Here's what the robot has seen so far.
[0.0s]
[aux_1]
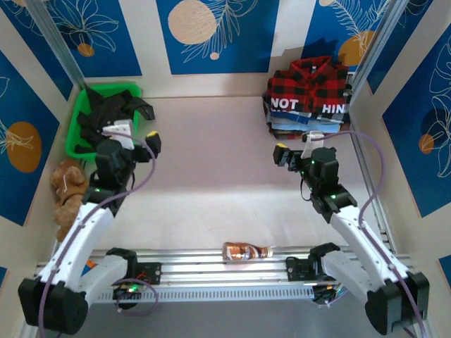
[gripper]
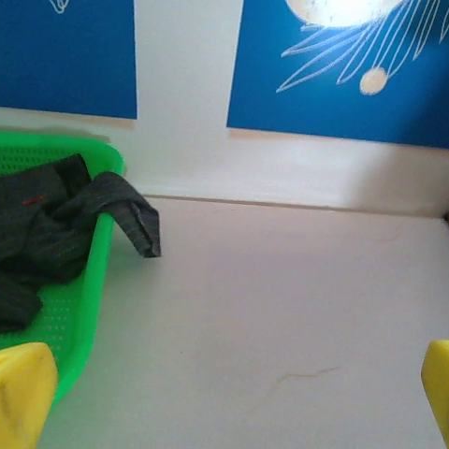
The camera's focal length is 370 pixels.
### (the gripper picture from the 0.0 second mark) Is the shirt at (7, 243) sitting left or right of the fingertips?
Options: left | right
left

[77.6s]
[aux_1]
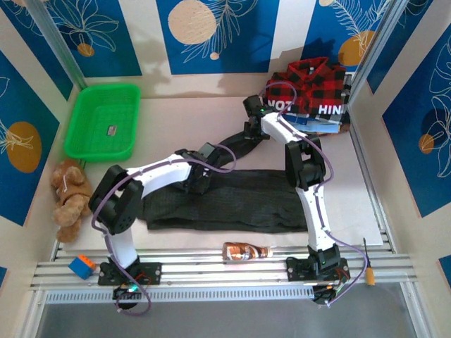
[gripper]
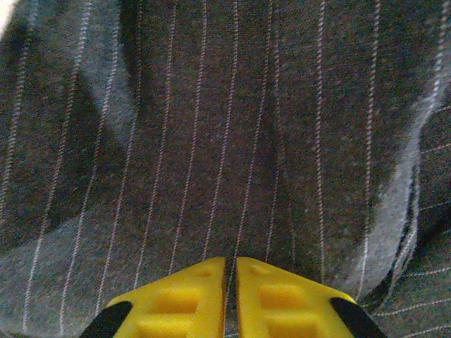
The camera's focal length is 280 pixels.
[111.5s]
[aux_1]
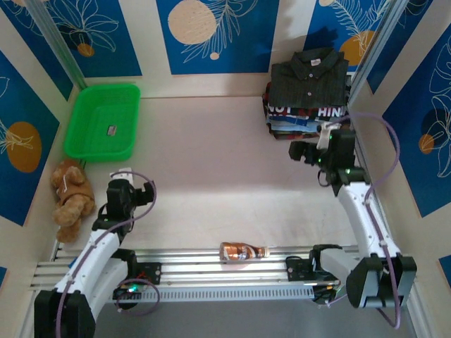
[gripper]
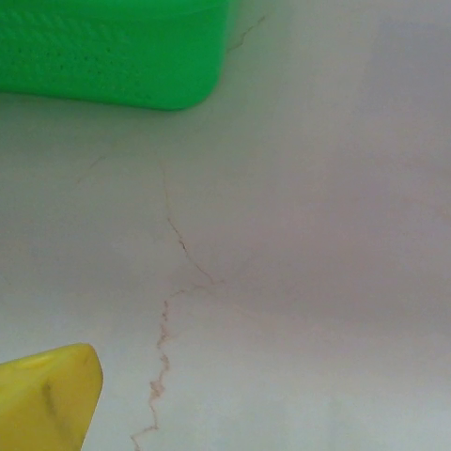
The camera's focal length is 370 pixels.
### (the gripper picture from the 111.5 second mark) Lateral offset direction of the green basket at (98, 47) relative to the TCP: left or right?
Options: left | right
left

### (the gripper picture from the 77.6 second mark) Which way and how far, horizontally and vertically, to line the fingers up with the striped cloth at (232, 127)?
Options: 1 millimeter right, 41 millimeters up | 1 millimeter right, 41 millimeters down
1 millimeter right, 41 millimeters up

